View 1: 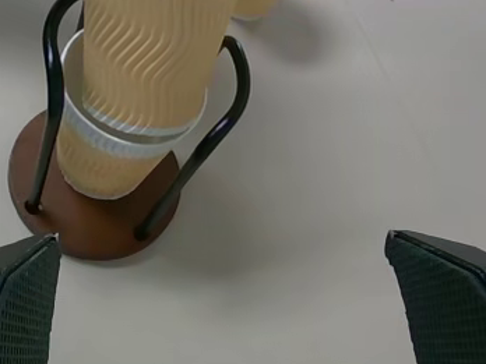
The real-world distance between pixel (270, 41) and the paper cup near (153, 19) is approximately 10.3 inches.
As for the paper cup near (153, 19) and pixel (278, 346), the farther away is pixel (278, 346).
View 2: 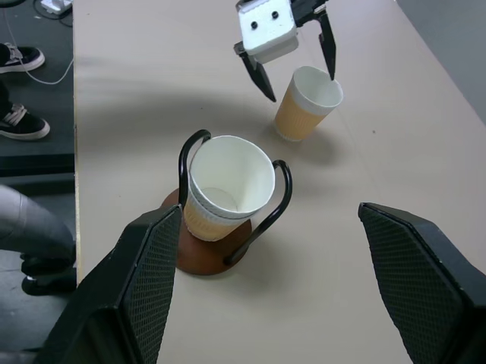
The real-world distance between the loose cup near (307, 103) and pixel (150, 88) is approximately 8.4 inches.
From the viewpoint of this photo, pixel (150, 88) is 16.1 inches away.
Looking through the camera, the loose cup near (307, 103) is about 14.7 inches away.
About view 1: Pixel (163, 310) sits 12.5 inches from the camera.
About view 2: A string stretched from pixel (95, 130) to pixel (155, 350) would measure 13.0 inches.
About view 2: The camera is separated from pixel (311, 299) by 13.1 inches.
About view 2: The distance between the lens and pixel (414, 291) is 2.9 inches.
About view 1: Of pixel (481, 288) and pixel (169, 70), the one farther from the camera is pixel (169, 70).
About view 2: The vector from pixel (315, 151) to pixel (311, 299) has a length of 8.4 inches.
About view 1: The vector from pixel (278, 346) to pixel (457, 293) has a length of 10.6 inches.
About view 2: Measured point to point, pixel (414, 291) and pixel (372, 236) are 1.0 inches apart.
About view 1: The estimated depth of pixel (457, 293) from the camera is 3.4 inches.
